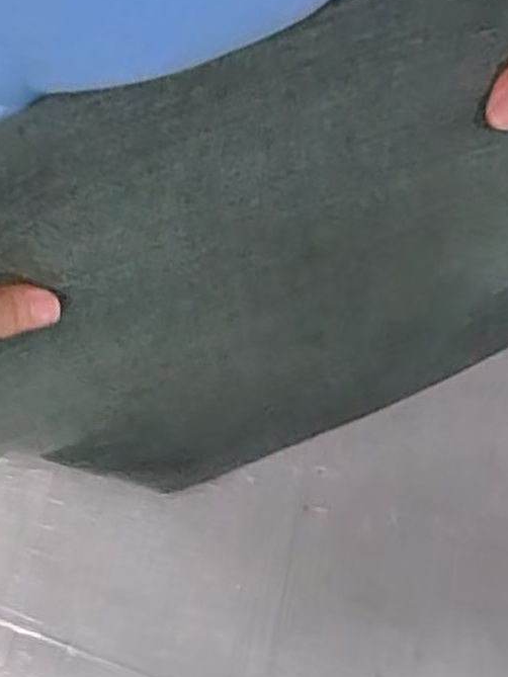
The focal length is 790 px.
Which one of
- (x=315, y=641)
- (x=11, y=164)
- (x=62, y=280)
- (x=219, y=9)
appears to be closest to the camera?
(x=219, y=9)

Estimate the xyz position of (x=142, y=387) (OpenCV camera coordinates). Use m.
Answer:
(-0.070, 0.030, 0.489)

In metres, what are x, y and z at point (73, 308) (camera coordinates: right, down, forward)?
(-0.102, -0.017, 0.440)

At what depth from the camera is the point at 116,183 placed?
40.2 cm

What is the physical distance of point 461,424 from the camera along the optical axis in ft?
1.773

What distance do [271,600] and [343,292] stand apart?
0.651 ft

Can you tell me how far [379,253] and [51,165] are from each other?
20.4 cm

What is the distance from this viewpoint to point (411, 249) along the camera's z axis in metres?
0.491

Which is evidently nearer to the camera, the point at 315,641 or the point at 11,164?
the point at 11,164

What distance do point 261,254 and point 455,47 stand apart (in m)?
0.147

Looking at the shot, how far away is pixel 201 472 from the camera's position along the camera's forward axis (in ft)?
1.708

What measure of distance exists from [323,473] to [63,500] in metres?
0.172

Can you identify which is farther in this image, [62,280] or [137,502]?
[137,502]

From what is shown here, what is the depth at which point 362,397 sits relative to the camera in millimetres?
536

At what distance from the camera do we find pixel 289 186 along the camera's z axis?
436mm

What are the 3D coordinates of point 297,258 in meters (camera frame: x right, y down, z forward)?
(0.024, -0.047, 0.467)

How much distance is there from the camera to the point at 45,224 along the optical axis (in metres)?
0.404

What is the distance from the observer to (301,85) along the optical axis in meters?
0.405

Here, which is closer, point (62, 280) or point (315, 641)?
point (62, 280)

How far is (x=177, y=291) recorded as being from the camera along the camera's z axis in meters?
0.452

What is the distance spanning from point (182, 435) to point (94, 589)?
113 millimetres

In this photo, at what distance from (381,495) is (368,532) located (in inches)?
0.99

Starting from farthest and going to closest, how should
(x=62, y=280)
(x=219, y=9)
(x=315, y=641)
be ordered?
(x=315, y=641), (x=62, y=280), (x=219, y=9)
